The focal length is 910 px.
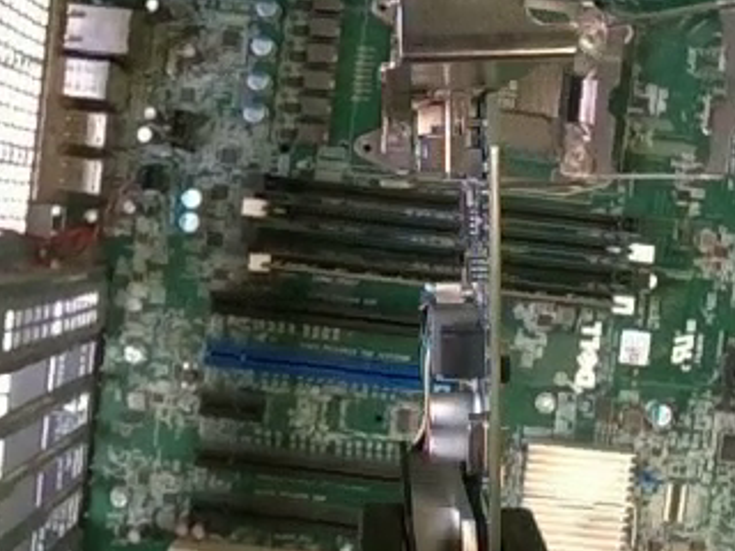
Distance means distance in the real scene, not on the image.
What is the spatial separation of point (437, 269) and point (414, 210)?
2.5 centimetres

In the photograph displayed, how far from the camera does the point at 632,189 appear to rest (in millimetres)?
351

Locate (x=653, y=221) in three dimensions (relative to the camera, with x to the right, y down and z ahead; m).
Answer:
(0.112, -0.021, 0.351)

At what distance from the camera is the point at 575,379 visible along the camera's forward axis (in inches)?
14.00

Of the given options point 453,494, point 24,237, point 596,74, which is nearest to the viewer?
point 453,494

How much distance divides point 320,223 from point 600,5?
138 millimetres

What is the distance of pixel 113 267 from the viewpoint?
0.362 m

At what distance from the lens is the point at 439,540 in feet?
0.441

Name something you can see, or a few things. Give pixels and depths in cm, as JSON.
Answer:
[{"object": "silver processor socket cover", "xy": [589, 115], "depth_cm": 34.3}, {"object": "motherboard", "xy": [724, 317], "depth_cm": 35.2}, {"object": "gpu", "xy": [483, 317], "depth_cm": 14.6}]

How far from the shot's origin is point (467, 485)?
14.5cm

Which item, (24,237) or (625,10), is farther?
(625,10)

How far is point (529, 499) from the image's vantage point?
0.356m

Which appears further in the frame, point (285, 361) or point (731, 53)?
point (285, 361)

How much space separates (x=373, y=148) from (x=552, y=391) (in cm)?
11.9

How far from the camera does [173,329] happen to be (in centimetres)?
36.2

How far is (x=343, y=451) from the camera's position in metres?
0.361

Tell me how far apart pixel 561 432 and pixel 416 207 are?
0.106 metres

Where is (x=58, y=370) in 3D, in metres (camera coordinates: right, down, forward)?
(-0.109, 0.034, 0.321)
